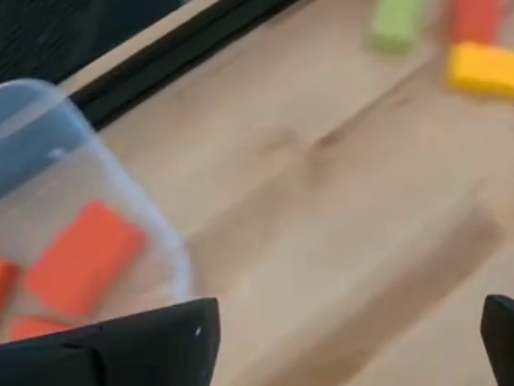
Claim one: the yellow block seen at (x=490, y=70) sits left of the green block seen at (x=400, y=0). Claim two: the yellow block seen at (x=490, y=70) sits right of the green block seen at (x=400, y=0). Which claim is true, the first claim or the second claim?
the second claim
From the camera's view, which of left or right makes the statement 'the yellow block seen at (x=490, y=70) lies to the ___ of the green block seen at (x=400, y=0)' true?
right
